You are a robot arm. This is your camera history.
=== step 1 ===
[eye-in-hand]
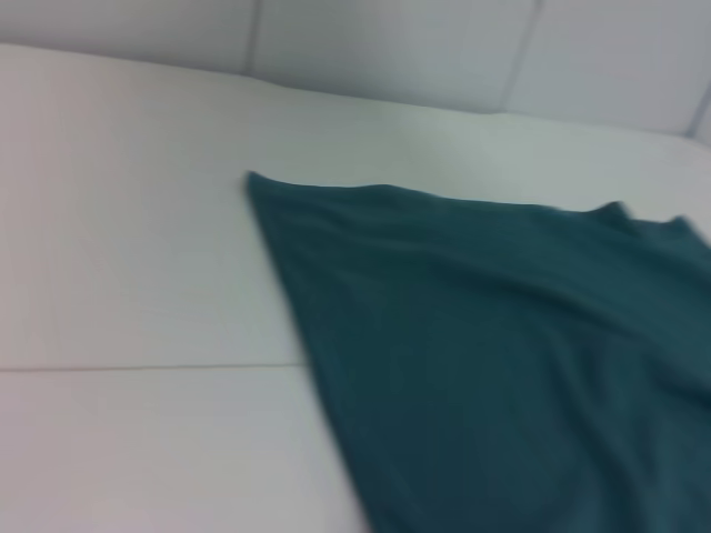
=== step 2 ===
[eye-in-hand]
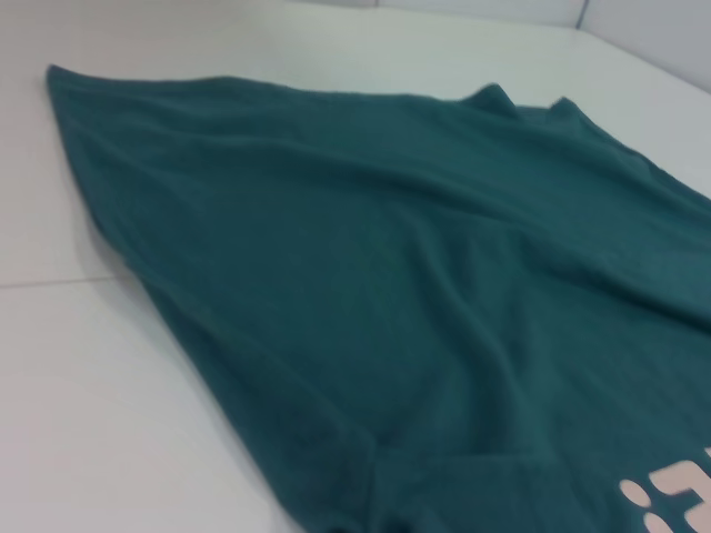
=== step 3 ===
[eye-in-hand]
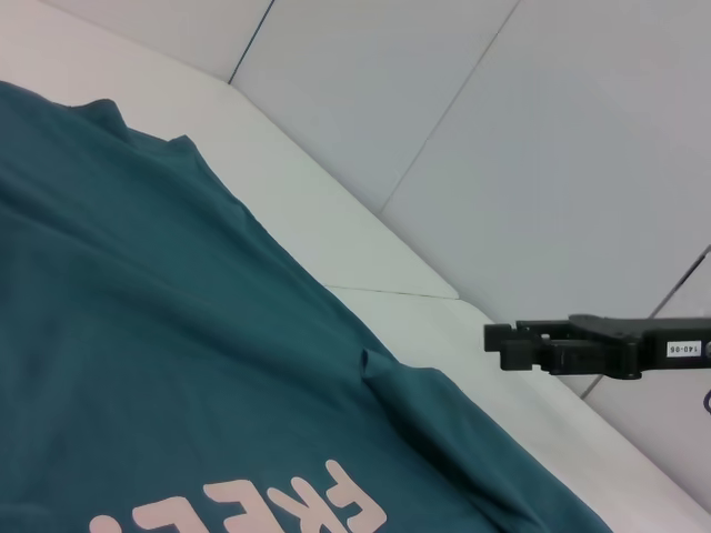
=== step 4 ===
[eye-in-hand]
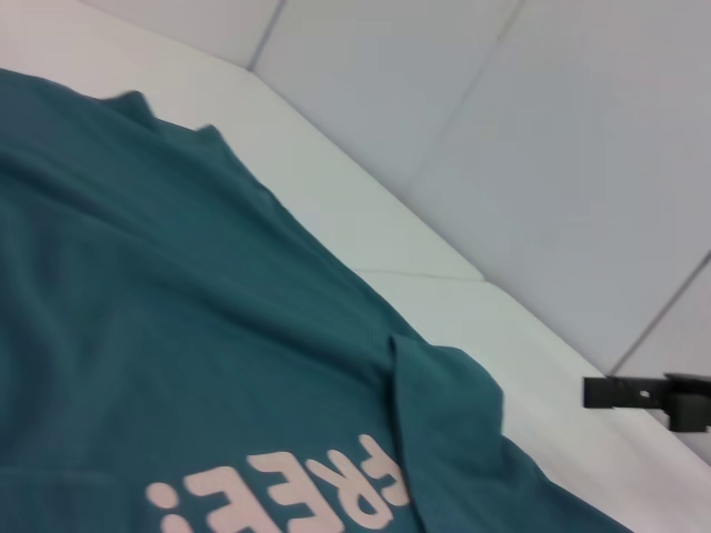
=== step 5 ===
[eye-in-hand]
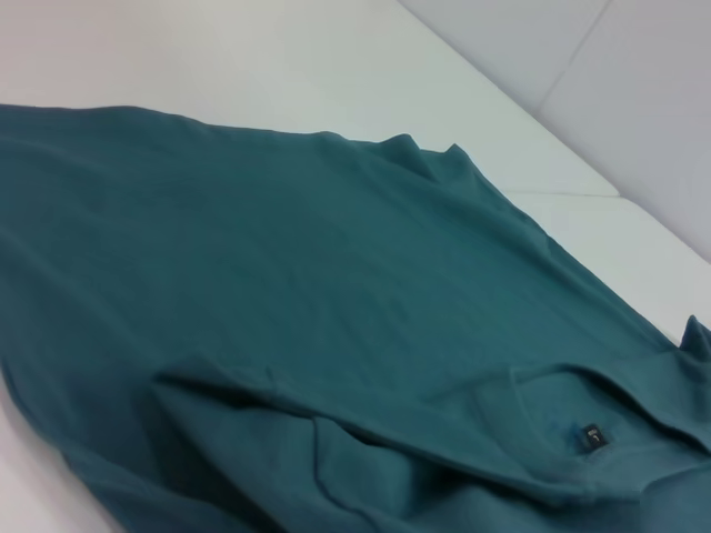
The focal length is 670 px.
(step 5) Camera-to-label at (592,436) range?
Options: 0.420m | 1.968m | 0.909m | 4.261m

0.420m

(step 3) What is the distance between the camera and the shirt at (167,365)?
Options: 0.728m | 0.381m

0.381m

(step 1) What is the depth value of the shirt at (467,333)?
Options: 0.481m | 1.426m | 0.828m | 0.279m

0.481m

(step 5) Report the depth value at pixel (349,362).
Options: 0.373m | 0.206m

0.373m

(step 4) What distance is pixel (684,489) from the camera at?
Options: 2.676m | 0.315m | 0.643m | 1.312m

0.643m

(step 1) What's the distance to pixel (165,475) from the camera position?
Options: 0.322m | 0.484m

0.322m

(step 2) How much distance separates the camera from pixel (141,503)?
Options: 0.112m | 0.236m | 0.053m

0.236m

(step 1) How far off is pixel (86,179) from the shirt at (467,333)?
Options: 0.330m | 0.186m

0.330m

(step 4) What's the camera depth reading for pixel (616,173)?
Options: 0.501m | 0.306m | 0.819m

0.819m

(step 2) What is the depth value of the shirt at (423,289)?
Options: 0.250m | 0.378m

0.378m

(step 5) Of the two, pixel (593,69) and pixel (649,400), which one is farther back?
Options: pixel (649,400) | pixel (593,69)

pixel (593,69)

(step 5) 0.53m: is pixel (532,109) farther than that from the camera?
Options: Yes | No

Yes

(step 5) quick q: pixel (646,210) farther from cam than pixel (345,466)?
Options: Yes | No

Yes

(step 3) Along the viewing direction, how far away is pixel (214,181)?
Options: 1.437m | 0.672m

0.672m

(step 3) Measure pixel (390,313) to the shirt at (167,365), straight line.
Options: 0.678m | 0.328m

0.328m

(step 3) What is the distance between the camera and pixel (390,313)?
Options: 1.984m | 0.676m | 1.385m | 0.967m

0.676m

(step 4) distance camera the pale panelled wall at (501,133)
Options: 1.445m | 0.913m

0.913m

